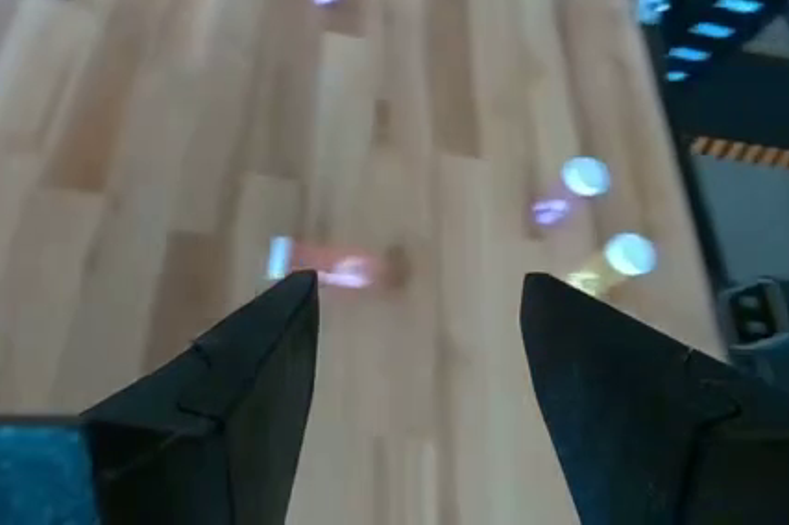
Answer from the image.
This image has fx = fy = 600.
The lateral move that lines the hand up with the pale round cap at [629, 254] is 15 centimeters right.
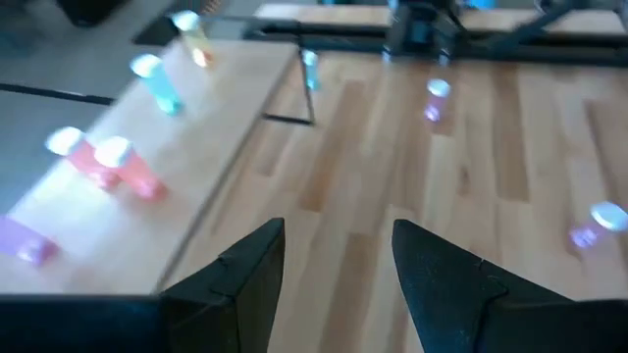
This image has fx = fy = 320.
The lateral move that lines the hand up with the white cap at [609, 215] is 29 centimeters right.
